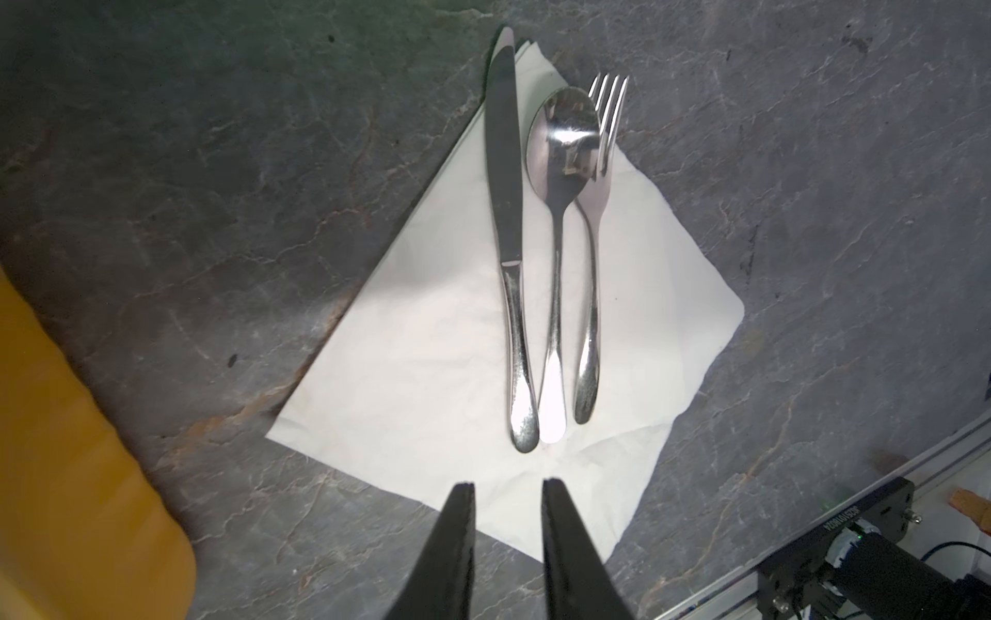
fingertips—the knife seen at column 506, row 215 distance?
a. 19.8 centimetres
b. 6.4 centimetres
c. 11.3 centimetres
d. 34.8 centimetres
c
